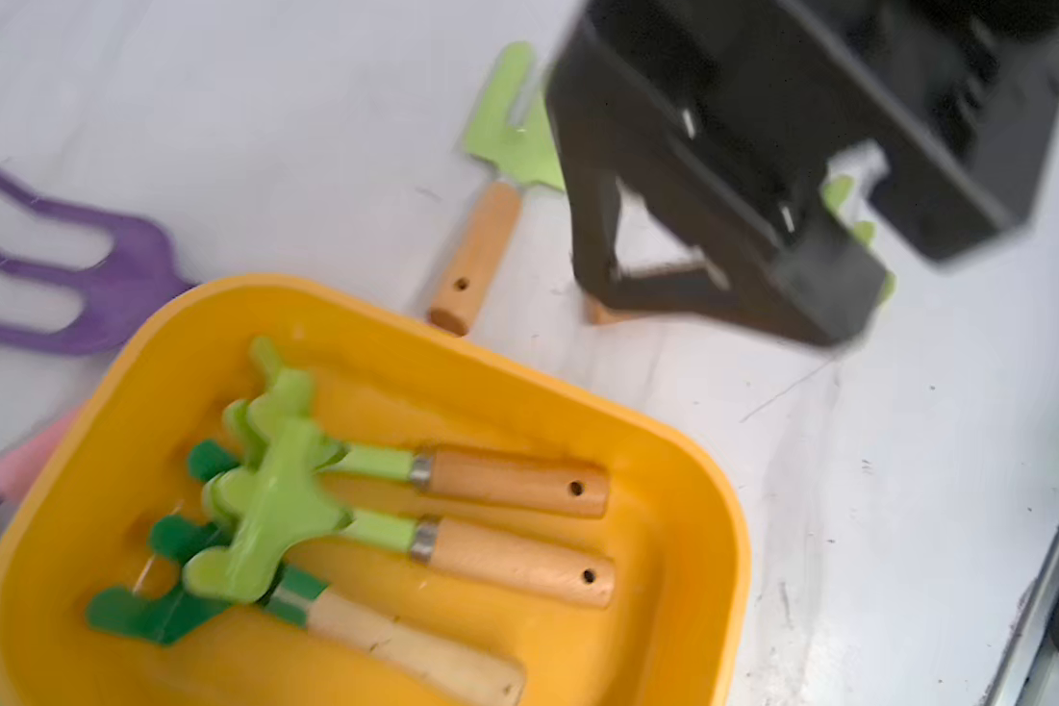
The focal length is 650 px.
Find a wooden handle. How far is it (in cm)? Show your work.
Position in the image: (480, 553)
Endpoints: (433, 541), (615, 584)
Apparent span = √((615 − 433)² + (584 − 541)²) = 187 px
Actual span ≈ 7.7 cm
Distance = focal length × actual span / apparent span = 650 × 7.7 / 187 = 26.8 cm
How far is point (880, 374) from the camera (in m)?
0.359
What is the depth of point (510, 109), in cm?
36.1
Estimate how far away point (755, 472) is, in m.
0.328
